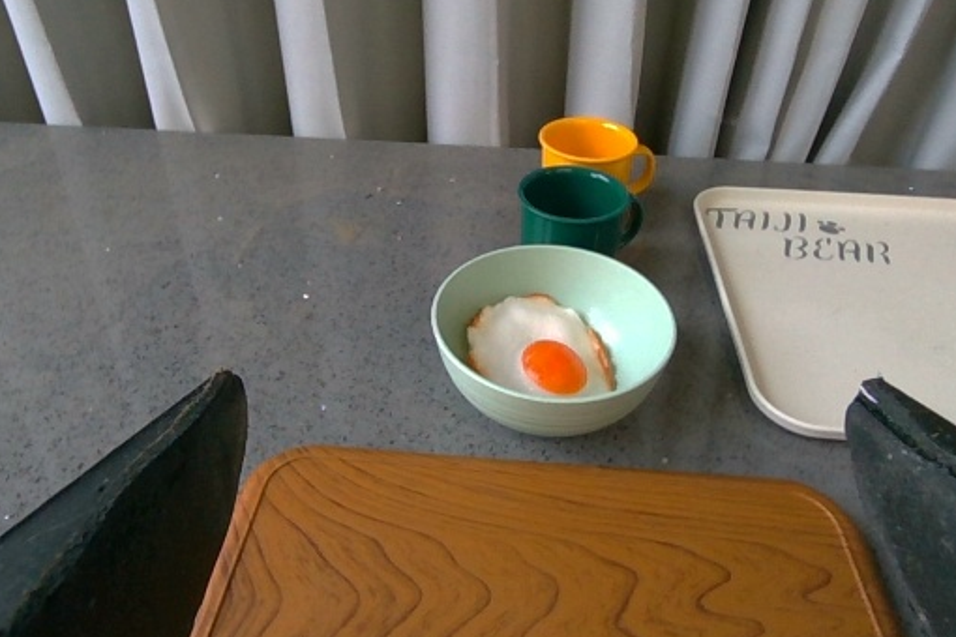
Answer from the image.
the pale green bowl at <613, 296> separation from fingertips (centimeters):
35
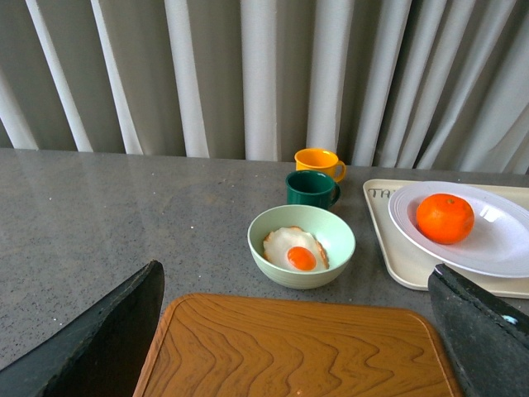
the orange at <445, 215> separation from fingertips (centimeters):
41
